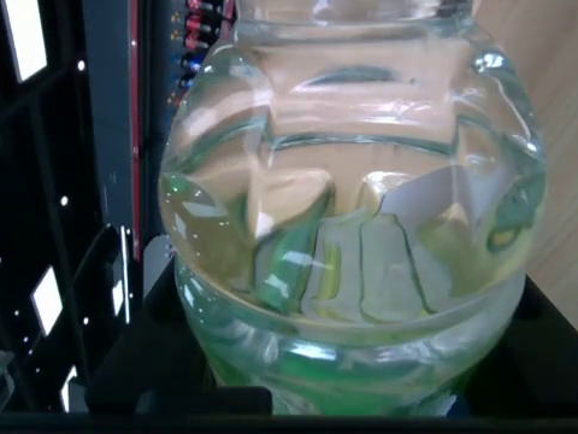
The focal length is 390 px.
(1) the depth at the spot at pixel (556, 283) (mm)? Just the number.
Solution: 223
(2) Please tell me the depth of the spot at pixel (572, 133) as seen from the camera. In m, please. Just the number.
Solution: 0.231
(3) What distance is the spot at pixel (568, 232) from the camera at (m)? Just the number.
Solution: 0.221
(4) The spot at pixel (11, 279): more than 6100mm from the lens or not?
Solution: No.
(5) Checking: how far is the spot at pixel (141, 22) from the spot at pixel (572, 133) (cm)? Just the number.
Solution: 178.1
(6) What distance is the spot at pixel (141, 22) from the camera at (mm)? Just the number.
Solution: 1644
